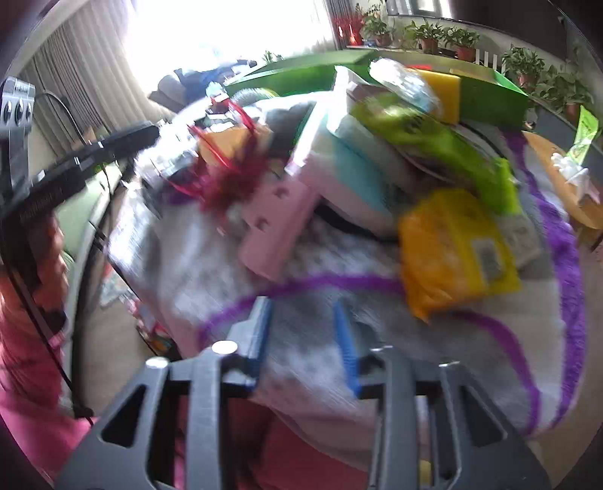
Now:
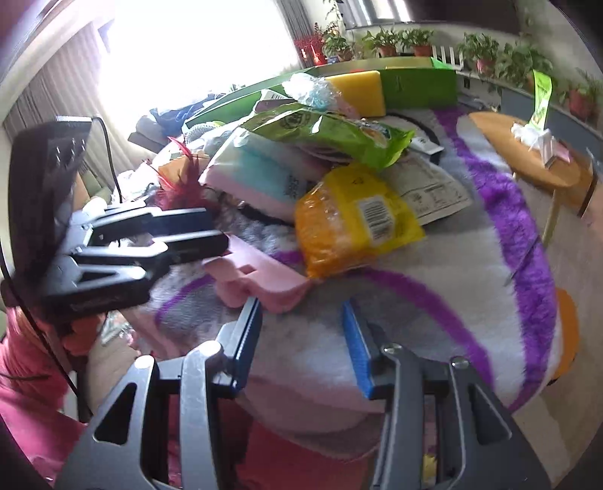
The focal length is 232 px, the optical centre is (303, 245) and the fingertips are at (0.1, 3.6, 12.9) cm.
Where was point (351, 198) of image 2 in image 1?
[466, 235]
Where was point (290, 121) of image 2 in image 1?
[412, 125]
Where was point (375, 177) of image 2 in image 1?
[483, 213]
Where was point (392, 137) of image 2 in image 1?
[497, 170]
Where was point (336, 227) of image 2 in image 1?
[453, 266]
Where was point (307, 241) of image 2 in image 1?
[421, 274]
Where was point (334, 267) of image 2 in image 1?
[443, 308]
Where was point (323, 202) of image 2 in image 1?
[436, 231]
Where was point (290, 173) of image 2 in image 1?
[383, 178]
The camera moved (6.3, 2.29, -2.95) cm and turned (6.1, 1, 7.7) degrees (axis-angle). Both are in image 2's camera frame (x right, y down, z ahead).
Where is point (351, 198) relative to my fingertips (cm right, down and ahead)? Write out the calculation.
Same point in image 1: (466, 235)
Lens distortion: too large to triangulate
Depth: about 14.6 cm
Right of the camera: about 3.1 cm
Down from the camera: about -3.1 cm
From the fingertips = (right, down, depth) - fingertips = (3.1, -3.1, 14.6) - (0.1, 3.6, 12.9) = (3.0, -6.7, 1.7) cm
Between the fingers? no
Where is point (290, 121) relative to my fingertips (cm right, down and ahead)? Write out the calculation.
Same point in image 1: (412, 125)
Lens distortion: too large to triangulate
Depth: about 15.3 cm
Right of the camera: about -0.9 cm
Down from the camera: about -9.1 cm
From the fingertips = (right, down, depth) - fingertips = (-0.9, -9.1, 15.3) - (0.1, 3.6, 12.9) = (-1.0, -12.7, 2.4) cm
Between the fingers? no
